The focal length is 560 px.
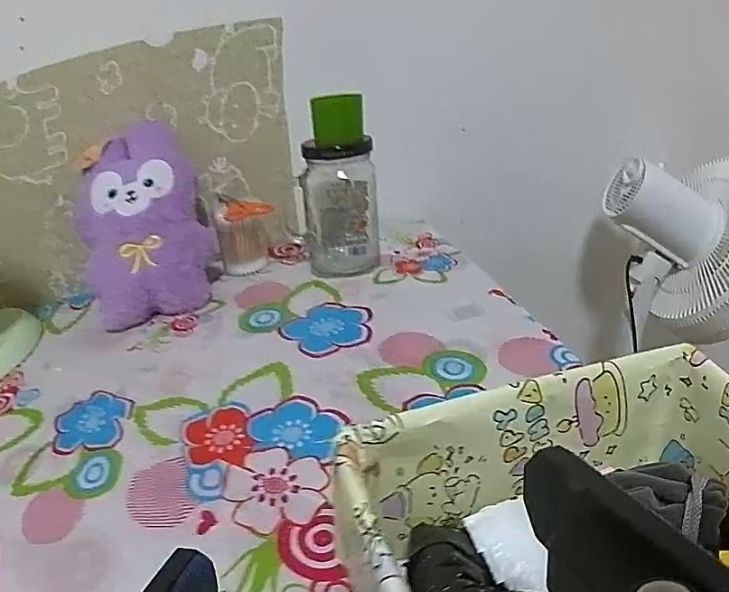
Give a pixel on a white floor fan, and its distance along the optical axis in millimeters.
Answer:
(706, 248), 650 millimeters

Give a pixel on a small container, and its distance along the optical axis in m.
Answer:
[246, 234], 0.602 m

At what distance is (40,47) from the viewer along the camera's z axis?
51.3 centimetres

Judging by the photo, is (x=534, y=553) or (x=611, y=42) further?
(x=611, y=42)

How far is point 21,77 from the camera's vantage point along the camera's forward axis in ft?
1.703

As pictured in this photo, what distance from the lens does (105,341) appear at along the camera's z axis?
1.701ft

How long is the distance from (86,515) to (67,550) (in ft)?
0.101

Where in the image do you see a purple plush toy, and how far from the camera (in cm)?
(146,230), 52.6 cm

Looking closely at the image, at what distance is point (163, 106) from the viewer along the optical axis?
59.3 centimetres

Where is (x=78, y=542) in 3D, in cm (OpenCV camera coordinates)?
(-18.6, 14.3, 29.2)

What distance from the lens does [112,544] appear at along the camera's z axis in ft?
0.951

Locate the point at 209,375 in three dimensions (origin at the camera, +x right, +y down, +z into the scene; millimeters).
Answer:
(-129, 62, 445)

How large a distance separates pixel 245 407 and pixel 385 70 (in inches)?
17.74

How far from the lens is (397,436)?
220mm

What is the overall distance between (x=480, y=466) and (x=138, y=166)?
18.89 inches

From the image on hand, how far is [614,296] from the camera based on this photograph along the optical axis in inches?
35.62

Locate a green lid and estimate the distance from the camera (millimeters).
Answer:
(339, 120), 530 millimeters

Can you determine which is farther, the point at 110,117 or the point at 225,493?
the point at 110,117

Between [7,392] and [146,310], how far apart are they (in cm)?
16.6

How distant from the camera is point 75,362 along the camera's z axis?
19.18 inches

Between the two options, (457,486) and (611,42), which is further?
(611,42)
